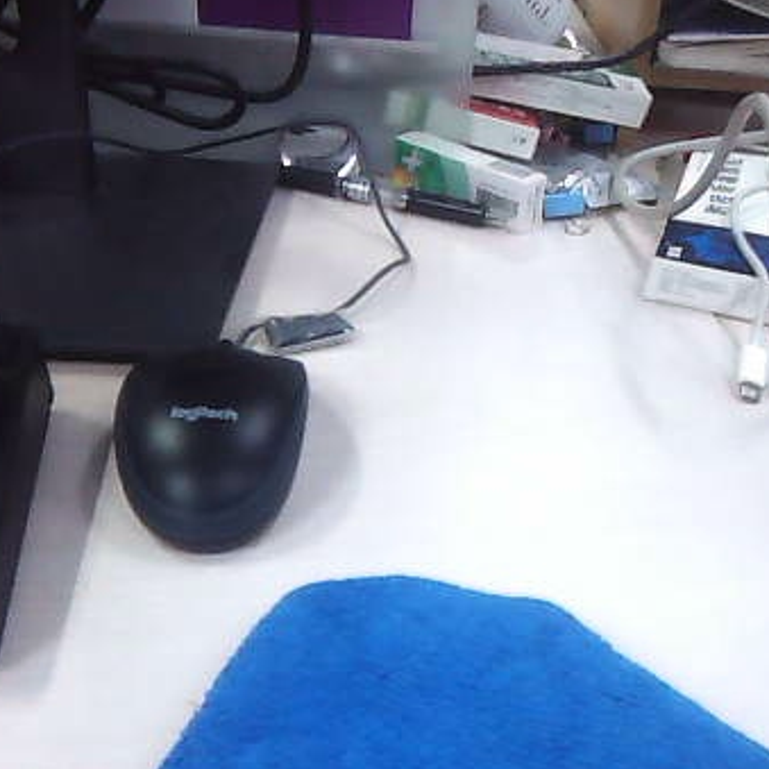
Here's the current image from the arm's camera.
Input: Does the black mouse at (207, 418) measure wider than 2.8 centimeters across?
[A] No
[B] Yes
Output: [B]
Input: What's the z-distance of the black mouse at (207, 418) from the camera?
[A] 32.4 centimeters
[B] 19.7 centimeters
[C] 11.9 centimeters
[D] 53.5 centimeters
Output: [A]
